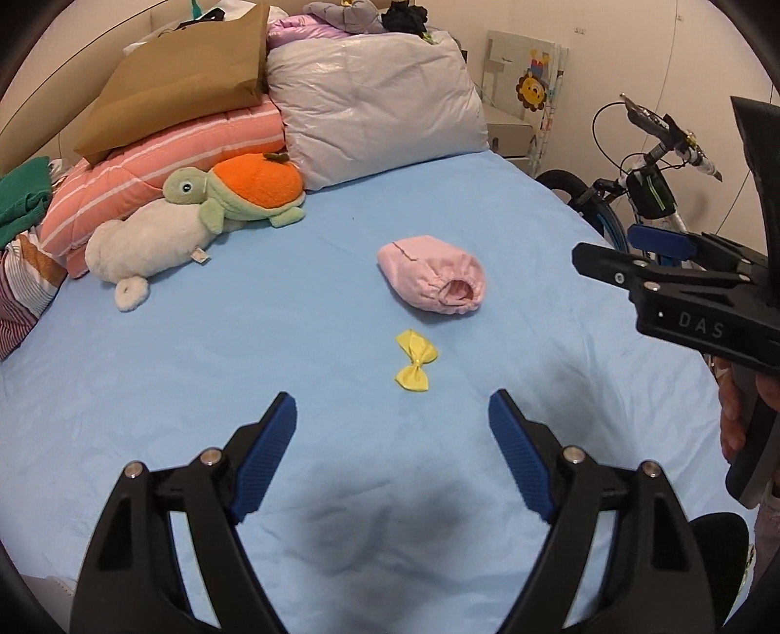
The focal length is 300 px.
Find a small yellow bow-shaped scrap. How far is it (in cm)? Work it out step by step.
Location: (416, 360)
Endpoints: (415, 391), (417, 332)
Span in the image = sqrt((417 - 415)**2 + (391 - 332)**2) = 59 px
Actual span ~ 6.6 cm
Distance = focal length * actual span / span in the image = 300 * 6.6 / 59 = 33.6 cm
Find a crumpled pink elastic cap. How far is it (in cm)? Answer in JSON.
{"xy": [434, 282], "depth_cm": 31.1}
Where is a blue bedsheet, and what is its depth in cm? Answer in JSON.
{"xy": [195, 342], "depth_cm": 32.1}
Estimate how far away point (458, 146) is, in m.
0.595
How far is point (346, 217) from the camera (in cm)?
47.0
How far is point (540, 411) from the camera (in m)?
0.286
